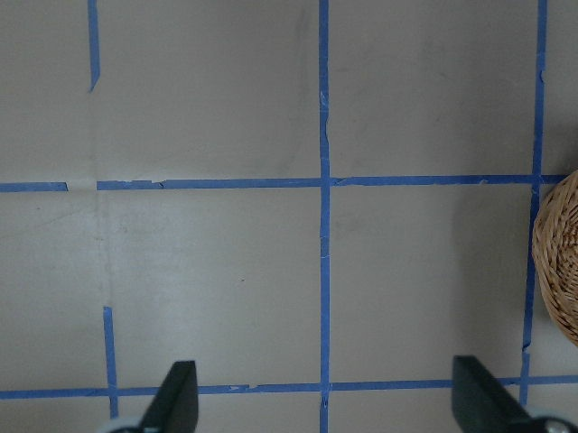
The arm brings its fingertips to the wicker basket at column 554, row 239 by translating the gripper 24 cm right, 1 cm up and 25 cm forward.
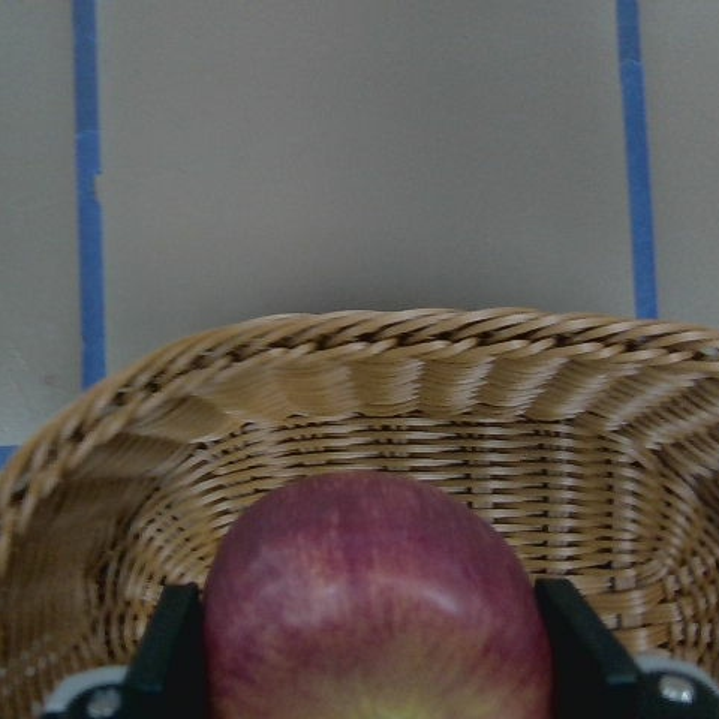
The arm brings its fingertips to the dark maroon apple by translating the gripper 0 cm left, 2 cm up and 3 cm back.
